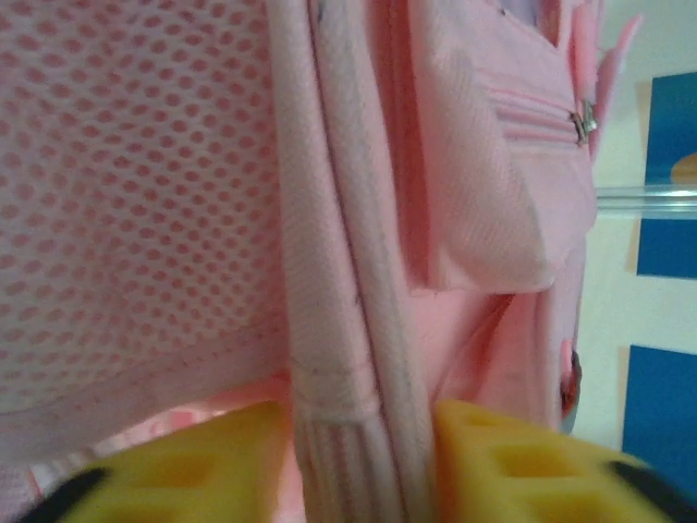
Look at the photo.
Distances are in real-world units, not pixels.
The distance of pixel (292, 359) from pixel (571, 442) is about 1.9 inches.
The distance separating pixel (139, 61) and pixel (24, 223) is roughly 1.3 inches.
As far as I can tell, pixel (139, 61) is 2.6 inches from the camera.
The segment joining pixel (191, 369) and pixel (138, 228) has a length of 1.1 inches.
